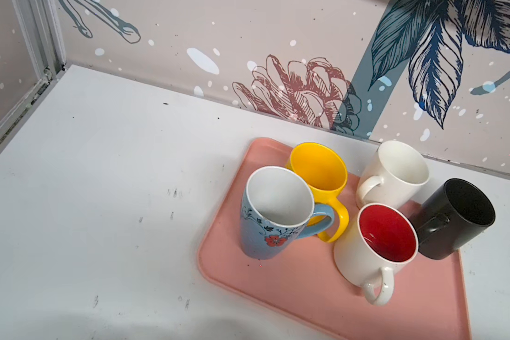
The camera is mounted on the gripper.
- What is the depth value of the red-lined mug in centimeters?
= 44.4
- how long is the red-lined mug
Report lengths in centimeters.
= 11.0
